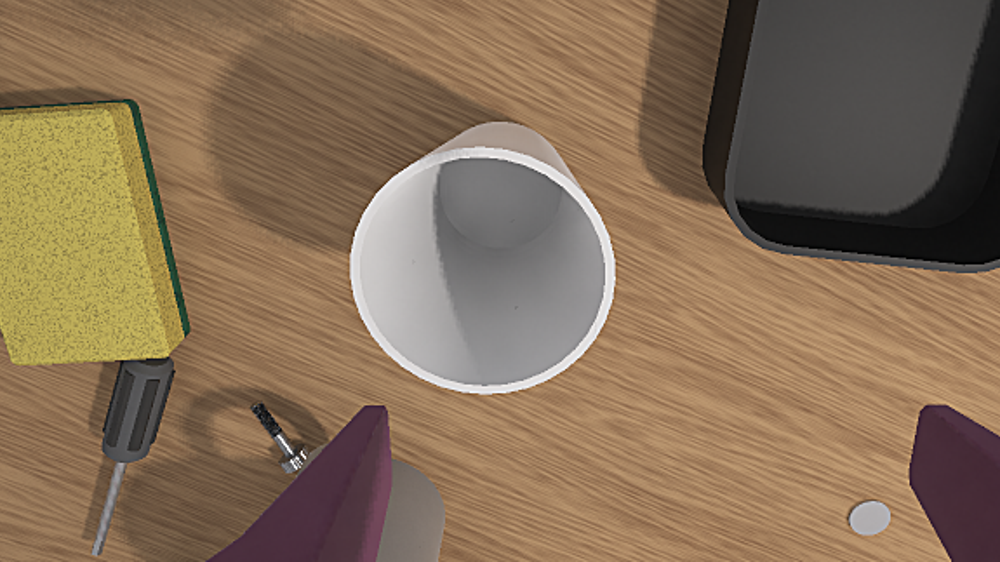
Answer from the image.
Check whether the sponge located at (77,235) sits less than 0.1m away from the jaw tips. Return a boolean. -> false
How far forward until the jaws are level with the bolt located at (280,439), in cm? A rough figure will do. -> 21
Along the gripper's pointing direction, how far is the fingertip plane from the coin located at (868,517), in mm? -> 214
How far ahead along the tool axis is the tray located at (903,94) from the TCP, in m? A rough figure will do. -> 0.21
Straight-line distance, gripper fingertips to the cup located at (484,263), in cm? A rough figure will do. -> 21
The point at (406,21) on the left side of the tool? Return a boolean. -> true
